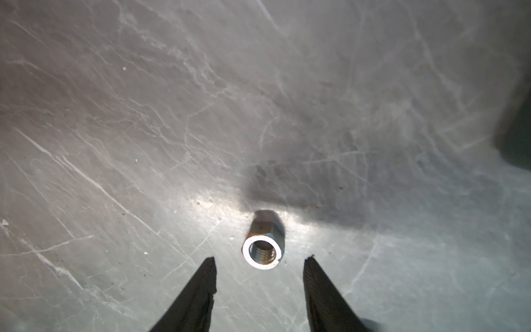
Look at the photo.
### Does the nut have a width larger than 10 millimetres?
yes

